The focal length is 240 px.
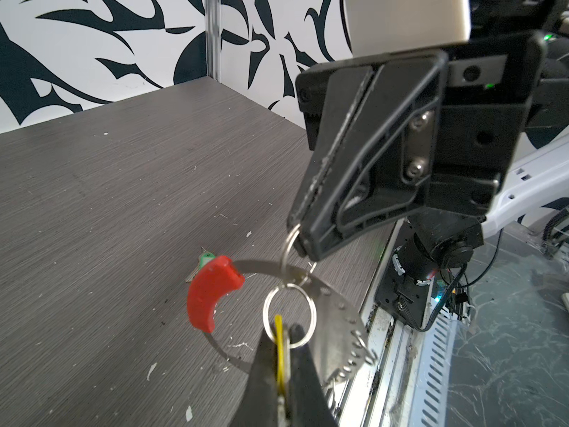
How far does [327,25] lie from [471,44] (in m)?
0.602

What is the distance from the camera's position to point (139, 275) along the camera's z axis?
1.095 ft

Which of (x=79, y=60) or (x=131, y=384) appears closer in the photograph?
(x=131, y=384)

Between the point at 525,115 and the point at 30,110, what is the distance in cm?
76.7

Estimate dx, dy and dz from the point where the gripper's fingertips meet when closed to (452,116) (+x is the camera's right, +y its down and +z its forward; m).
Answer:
(0.075, -0.087, 0.007)

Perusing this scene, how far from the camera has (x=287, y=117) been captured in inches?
30.39

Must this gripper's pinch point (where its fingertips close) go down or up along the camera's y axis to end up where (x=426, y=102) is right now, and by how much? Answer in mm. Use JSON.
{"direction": "up", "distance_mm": 87}

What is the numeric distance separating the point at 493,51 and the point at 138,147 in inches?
22.36

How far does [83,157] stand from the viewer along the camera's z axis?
0.450 metres

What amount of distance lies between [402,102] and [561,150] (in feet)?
1.143

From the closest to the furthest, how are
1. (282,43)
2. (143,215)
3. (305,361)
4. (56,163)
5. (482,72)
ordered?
1. (305,361)
2. (482,72)
3. (143,215)
4. (56,163)
5. (282,43)

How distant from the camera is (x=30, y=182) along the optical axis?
391mm

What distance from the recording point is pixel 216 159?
52.4 cm

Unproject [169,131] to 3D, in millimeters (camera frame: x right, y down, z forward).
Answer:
(-273, -184, 556)

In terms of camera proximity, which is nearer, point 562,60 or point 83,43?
point 562,60

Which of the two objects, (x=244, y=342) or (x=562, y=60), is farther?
(x=244, y=342)

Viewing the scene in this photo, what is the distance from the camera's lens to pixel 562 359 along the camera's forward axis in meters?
0.374

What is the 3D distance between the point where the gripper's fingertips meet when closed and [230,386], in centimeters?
23.6

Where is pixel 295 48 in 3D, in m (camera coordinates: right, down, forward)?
(0.030, -0.426, 0.643)

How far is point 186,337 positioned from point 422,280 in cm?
36.4

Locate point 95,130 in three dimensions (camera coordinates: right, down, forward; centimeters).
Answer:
(-41.4, -17.1, 50.7)

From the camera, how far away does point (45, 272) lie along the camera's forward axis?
312 mm

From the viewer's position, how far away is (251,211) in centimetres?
44.6

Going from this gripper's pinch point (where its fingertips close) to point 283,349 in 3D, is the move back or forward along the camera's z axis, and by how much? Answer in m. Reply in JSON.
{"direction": "back", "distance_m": 0.018}

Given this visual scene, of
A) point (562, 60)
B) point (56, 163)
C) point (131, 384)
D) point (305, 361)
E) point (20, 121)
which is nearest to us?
point (305, 361)

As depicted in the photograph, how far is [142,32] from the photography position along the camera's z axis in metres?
0.594

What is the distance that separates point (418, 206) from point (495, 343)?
400 mm
